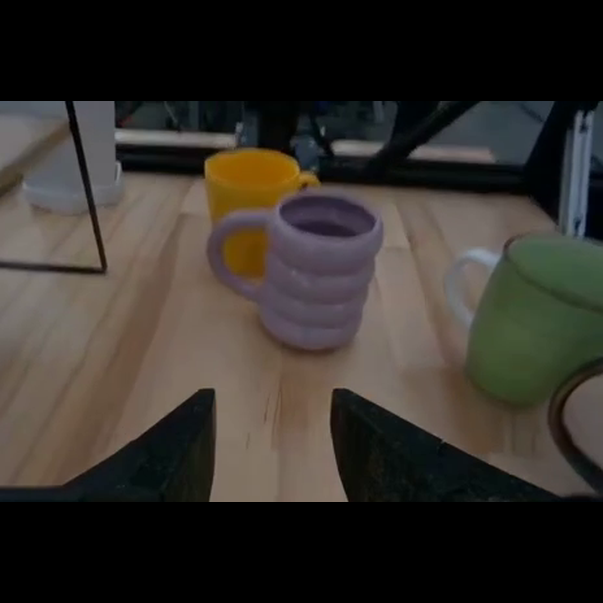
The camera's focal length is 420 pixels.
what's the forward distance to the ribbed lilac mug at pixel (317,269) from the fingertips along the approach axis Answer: 19.5 centimetres
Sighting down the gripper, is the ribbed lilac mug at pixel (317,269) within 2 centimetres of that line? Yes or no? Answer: no
